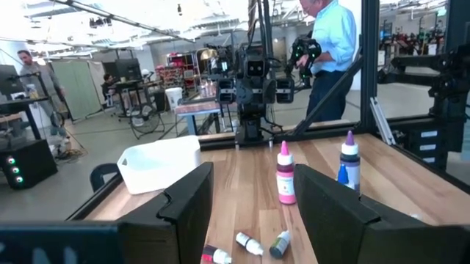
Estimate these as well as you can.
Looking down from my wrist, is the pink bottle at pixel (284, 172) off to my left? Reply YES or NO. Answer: NO
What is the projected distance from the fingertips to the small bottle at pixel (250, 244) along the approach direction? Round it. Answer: 17cm
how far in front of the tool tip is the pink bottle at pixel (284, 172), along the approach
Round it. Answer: 29cm
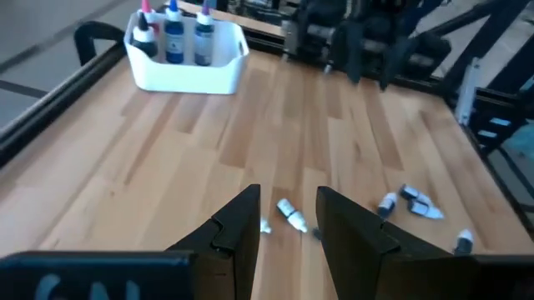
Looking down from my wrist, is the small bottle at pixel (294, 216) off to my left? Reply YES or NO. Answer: NO
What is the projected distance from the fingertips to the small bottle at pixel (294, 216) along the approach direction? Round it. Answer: 19cm
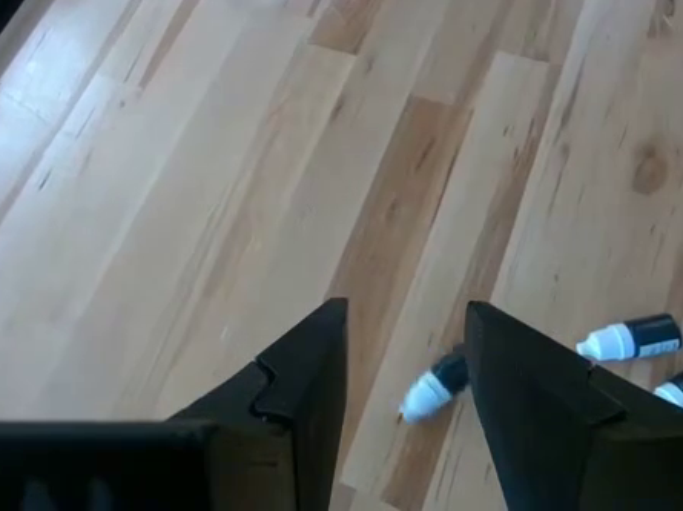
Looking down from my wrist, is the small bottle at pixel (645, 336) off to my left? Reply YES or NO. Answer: NO
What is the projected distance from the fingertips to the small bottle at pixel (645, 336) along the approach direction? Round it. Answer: 12cm
